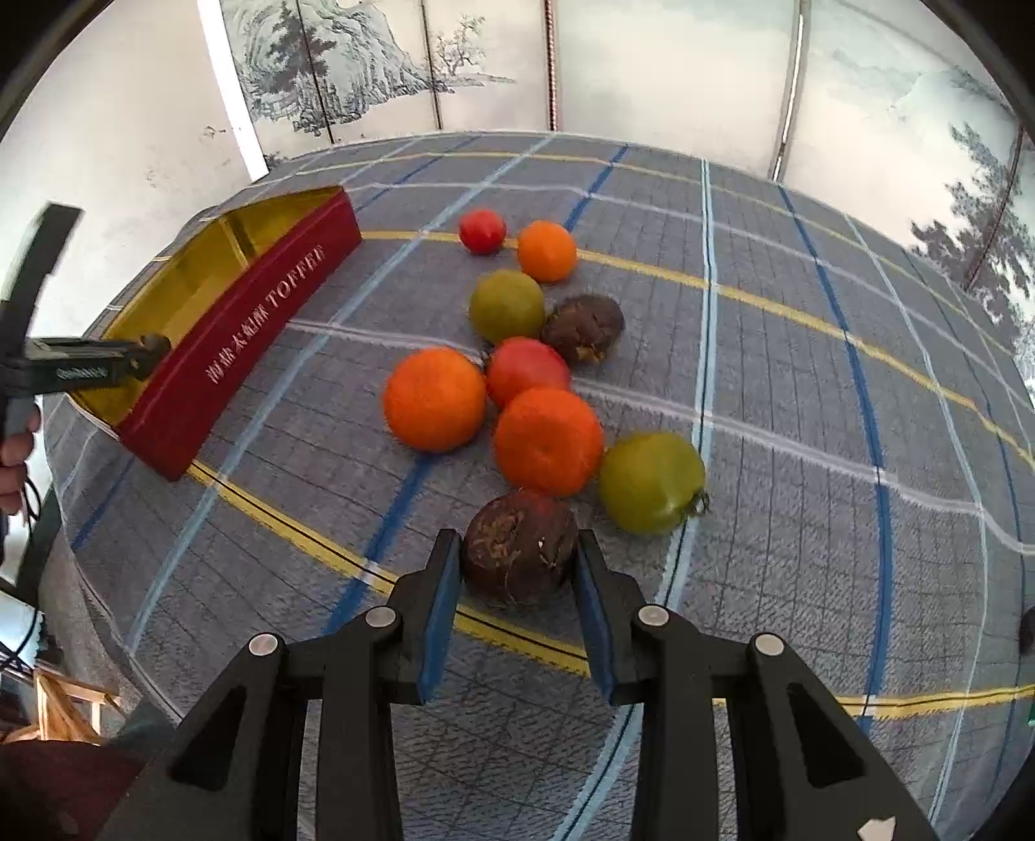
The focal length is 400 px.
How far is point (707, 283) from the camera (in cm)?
21.6
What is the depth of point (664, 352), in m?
0.184
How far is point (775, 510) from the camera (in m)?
0.134
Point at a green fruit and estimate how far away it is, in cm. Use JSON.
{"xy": [652, 474], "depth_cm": 11.5}
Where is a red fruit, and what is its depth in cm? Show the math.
Pixel: (522, 363)
Endpoints: (486, 379), (561, 357)
Span in pixels = √((561 − 486)² + (379 − 357)²) = 78 px
Actual span ≈ 3.1 cm
Depth = focal length × actual span ÷ span in pixels = 400 × 3.1 ÷ 78 = 15.9 cm
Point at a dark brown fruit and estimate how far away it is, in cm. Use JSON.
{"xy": [519, 544], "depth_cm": 10.1}
